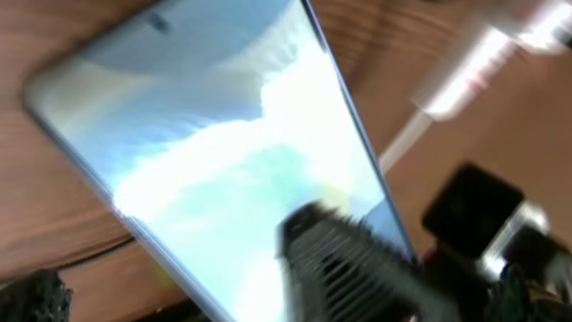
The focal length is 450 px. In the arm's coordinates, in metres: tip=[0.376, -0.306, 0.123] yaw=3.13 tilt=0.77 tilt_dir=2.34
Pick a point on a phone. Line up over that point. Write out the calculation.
Phone: at (197, 113)
Going straight down, the gripper lands at: (171, 126)
Gap right in the image ≈ 0.008 m
Gap up in the image ≈ 0.001 m
Image right, in the arm's axes = (cos(yaw), sin(yaw)) = (cos(3.13), sin(3.13)) = (-1.000, 0.012)
Image up, in the arm's axes = (-sin(yaw), cos(yaw)) = (-0.012, -1.000)
Move = gap right × image right + gap up × image up = 0.008 × (-1.000, 0.012) + 0.001 × (-0.012, -1.000) = (-0.008, -0.001) m
Goal = tip + move = (0.376, -0.306) + (-0.008, -0.001) = (0.368, -0.307) m
Distance to move = √((-0.008)² + (-0.001)²) = 0.008 m
Lined up to begin with (within 0.02 m)? 0.008 < 0.02, so yes
